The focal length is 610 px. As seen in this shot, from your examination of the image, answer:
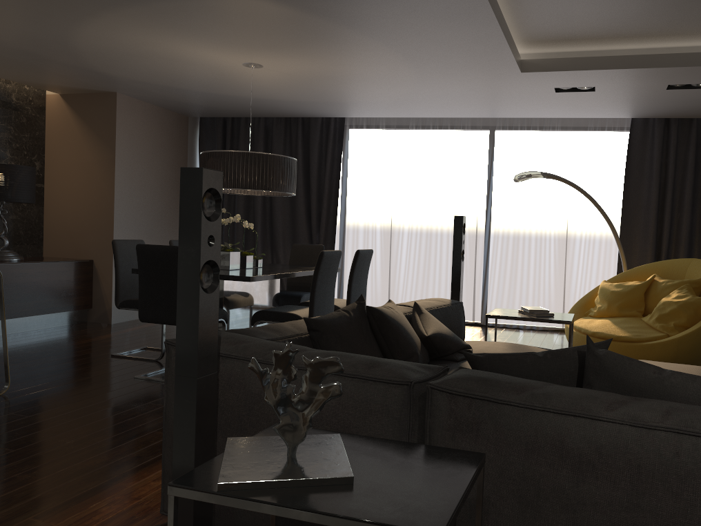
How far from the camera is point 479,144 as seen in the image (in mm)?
7395

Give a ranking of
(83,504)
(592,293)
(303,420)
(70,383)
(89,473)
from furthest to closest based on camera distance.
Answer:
(592,293) → (70,383) → (89,473) → (83,504) → (303,420)

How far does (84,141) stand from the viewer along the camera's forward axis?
7.00 m

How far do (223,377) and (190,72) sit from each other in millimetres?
4246

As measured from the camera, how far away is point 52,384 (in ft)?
14.3

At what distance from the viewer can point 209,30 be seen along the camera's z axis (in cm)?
443

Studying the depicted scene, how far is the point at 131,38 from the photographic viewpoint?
478cm

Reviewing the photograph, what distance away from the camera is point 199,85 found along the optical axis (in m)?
6.24

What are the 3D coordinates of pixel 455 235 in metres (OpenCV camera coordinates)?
(0.79, -0.21, 4.54)

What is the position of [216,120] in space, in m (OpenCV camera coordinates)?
(-1.73, -1.87, 8.19)

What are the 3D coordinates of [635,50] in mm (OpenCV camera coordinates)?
(2299, -1720, 4681)

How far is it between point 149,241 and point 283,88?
2.64m

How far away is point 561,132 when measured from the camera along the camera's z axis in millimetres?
7096

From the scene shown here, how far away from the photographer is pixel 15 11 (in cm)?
436

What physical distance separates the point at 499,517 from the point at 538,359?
530 millimetres

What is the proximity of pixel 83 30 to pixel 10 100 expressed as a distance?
8.78ft

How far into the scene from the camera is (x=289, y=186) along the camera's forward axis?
520 centimetres

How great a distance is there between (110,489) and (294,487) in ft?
5.48

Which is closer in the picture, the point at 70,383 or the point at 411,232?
the point at 70,383

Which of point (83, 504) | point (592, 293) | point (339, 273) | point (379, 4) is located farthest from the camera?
point (339, 273)

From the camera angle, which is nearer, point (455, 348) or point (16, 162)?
point (455, 348)

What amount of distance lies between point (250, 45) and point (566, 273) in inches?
177

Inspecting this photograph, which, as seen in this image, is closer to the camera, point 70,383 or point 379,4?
point 379,4
